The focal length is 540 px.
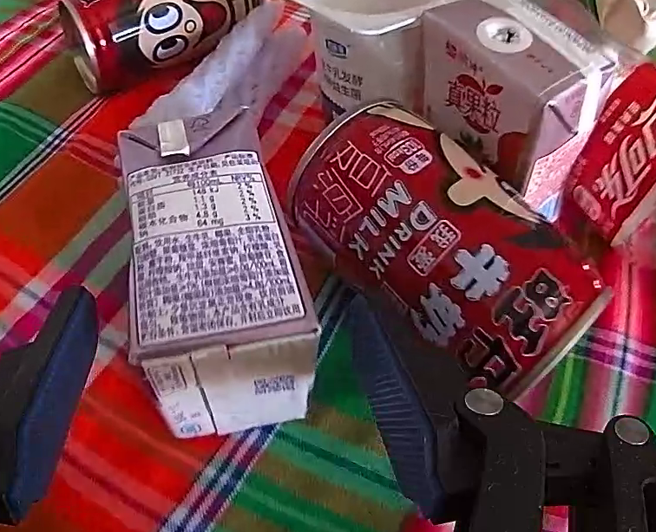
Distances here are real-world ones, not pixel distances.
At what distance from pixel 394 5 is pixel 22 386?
6.88 inches

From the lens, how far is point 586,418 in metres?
0.145

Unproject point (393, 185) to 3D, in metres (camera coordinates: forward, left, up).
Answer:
(0.132, -0.016, 0.019)

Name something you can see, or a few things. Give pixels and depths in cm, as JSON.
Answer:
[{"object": "white yogurt cup", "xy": [367, 27], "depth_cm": 14.2}, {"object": "purple paper drink carton", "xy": [215, 243], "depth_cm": 10.9}]

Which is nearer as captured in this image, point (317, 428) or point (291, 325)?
point (291, 325)

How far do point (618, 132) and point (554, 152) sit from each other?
0.110 ft

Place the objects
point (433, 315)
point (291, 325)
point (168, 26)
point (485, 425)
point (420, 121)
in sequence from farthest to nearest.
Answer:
1. point (168, 26)
2. point (420, 121)
3. point (433, 315)
4. point (291, 325)
5. point (485, 425)

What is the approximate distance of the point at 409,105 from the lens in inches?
6.78

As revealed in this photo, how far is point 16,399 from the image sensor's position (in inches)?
2.98

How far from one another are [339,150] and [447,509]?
9.6 cm

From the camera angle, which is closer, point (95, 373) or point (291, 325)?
point (291, 325)

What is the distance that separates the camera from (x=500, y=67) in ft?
0.416

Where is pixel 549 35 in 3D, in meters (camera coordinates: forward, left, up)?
(0.131, -0.065, 0.060)

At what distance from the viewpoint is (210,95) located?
0.561ft

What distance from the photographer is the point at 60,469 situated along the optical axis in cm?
12.4

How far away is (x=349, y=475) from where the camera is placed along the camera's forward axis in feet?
0.440

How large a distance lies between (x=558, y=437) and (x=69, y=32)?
0.230m

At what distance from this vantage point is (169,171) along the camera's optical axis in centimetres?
12.1
